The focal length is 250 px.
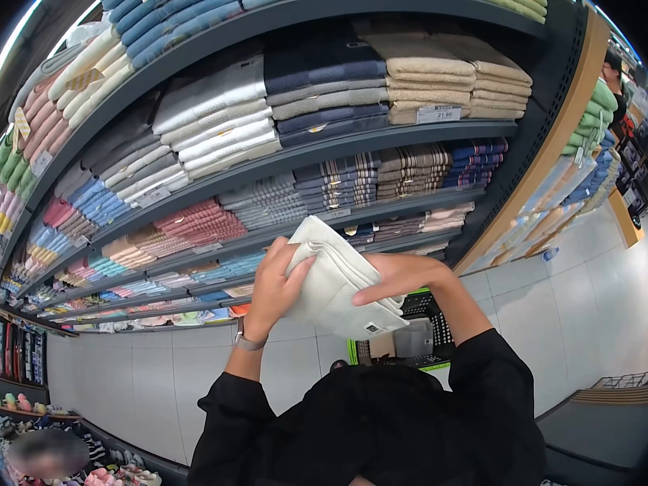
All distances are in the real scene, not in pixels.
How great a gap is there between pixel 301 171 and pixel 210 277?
67.2cm

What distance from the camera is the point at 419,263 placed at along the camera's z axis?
1.049ft

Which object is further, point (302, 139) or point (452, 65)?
point (302, 139)

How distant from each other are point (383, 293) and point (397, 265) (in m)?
0.046

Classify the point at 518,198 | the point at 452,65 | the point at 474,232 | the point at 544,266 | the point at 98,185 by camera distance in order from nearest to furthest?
the point at 452,65 < the point at 98,185 < the point at 518,198 < the point at 474,232 < the point at 544,266

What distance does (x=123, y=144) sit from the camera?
33.3 centimetres

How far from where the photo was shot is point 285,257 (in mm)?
336

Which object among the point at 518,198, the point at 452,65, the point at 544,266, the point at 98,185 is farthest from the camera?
the point at 544,266

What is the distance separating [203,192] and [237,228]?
0.656ft

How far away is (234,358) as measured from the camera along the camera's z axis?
0.350 m

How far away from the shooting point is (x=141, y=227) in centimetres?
57.7

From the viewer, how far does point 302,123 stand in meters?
0.411

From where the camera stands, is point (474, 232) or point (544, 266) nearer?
point (474, 232)

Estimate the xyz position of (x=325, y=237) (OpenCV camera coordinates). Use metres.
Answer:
(0.003, -0.008, 0.351)

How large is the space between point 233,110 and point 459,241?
3.227ft

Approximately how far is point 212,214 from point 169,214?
120mm

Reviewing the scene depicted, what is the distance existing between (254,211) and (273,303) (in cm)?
36.2

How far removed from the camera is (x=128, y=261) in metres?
0.717

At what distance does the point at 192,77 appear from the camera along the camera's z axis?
0.375 m

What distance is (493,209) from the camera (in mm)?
662

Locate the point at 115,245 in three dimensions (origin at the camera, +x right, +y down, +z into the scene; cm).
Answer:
(-71.1, -0.6, 62.7)

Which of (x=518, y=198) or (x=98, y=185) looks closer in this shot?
(x=98, y=185)

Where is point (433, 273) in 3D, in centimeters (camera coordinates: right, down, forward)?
(14.9, 3.9, 31.3)
